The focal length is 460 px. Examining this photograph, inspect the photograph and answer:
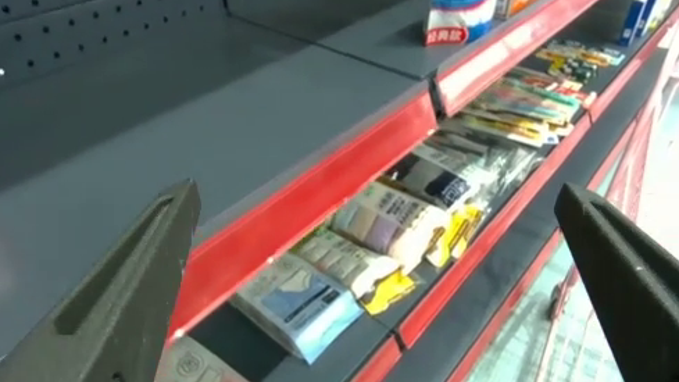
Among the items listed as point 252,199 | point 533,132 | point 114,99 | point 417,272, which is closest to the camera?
point 252,199

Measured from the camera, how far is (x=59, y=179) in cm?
33.3

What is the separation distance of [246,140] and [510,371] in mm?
1103

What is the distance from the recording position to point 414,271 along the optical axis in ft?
2.565

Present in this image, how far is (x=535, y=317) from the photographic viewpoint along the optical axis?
1295mm

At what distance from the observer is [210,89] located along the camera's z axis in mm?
434

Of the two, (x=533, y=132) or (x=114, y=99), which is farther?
(x=533, y=132)

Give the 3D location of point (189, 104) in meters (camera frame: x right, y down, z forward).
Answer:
(-0.134, -0.076, 0.414)

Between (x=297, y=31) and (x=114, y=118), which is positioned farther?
(x=297, y=31)

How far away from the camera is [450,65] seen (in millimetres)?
450

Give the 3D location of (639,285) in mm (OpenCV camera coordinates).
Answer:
(64, 20, 94)

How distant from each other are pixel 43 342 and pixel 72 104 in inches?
16.05

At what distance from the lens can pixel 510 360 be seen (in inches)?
47.16

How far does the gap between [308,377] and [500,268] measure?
0.811 m

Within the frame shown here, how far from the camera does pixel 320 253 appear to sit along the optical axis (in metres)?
0.785

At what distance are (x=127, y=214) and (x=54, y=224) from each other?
4.6 cm

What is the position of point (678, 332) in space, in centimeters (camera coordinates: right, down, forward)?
(6.3, 2.6, 8.2)

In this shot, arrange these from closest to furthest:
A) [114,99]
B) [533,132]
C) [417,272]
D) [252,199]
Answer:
[252,199]
[114,99]
[417,272]
[533,132]

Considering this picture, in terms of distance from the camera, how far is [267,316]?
67.3cm

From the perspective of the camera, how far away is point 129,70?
18.77 inches

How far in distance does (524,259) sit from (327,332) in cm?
84.8

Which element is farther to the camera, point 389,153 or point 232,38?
point 232,38

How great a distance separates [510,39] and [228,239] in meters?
0.406
